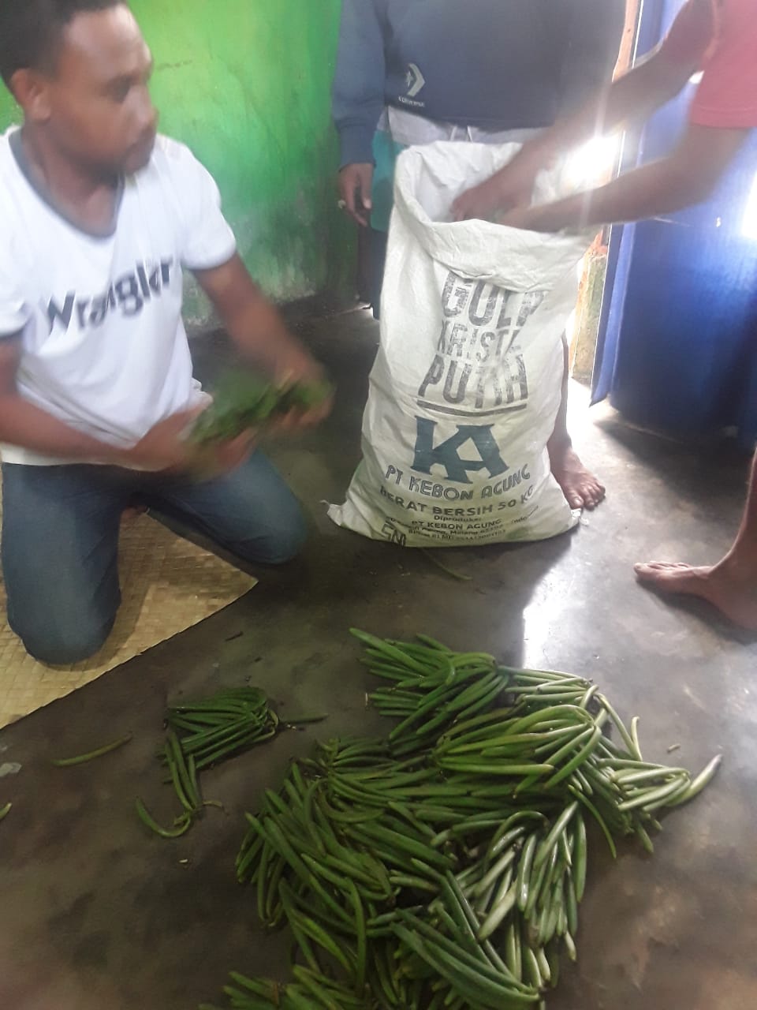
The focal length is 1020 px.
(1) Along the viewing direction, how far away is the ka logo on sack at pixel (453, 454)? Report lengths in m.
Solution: about 2.353 m
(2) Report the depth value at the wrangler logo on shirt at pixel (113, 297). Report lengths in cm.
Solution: about 206.4 cm
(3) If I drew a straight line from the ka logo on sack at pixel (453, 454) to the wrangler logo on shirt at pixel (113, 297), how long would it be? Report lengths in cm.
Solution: about 82.6 cm
